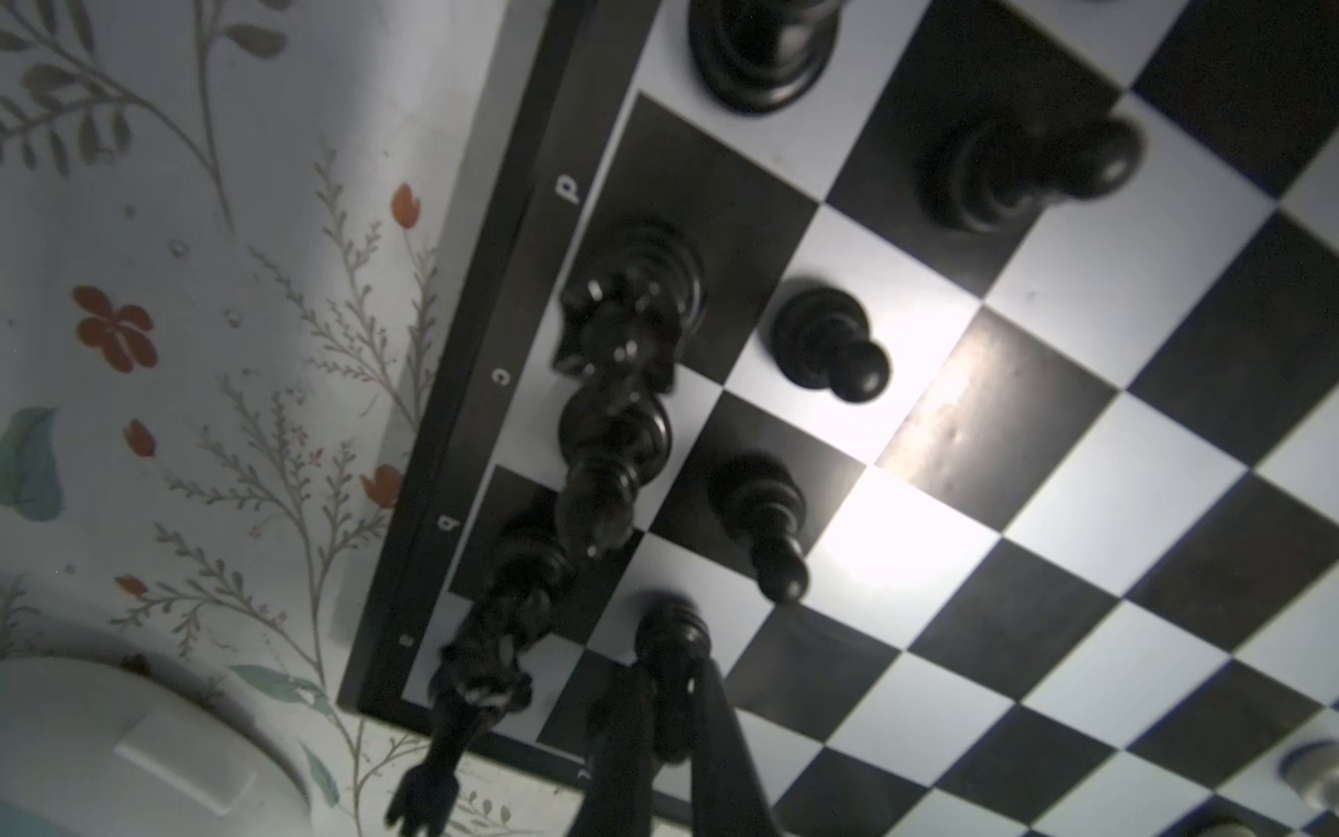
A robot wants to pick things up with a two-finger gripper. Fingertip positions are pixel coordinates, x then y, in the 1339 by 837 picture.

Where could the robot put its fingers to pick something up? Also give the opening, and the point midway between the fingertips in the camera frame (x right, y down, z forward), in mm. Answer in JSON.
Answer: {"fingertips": [[637, 597], [900, 414]], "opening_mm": 58, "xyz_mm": [16, 16, 86]}

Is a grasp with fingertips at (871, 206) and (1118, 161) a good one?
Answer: Yes

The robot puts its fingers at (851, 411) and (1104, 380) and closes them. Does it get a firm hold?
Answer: No

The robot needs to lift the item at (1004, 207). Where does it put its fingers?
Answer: [[930, 92], [1054, 243]]

